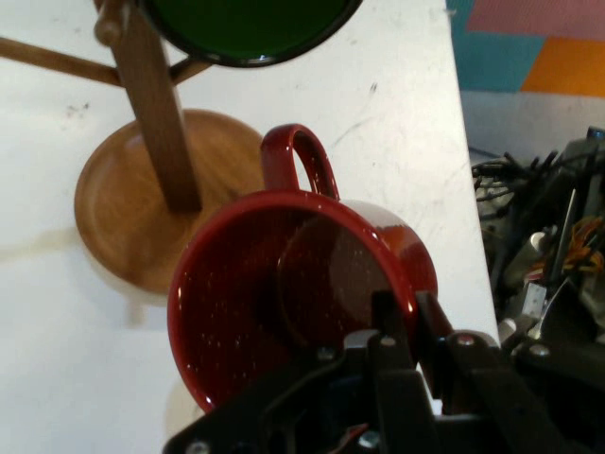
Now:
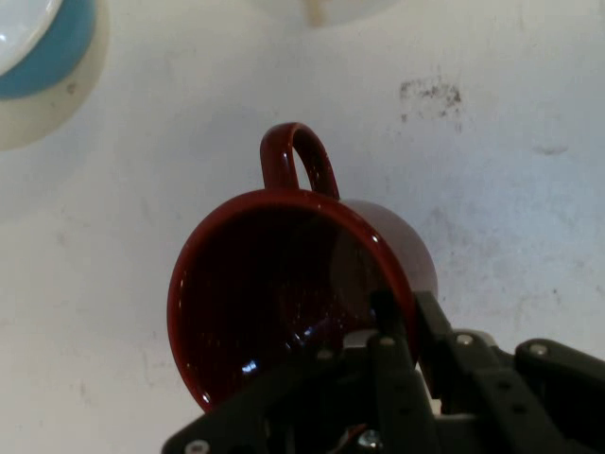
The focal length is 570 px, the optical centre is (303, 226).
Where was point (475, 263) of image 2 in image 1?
out of view
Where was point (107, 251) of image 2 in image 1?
out of view
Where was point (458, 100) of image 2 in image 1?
hidden
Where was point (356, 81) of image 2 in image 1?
[158, 390]
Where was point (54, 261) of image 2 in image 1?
out of view
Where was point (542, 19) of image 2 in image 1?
hidden
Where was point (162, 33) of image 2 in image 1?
out of view
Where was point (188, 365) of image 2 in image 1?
moved
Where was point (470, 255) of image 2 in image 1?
out of view
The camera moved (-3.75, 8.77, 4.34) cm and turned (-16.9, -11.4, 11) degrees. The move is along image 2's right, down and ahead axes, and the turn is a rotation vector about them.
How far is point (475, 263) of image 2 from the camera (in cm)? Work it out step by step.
In image 1: out of view, so can't triangulate
Depth by eye ~ 31.4 cm
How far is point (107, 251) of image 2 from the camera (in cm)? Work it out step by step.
In image 1: out of view, so can't triangulate
Depth by eye ~ 36.8 cm
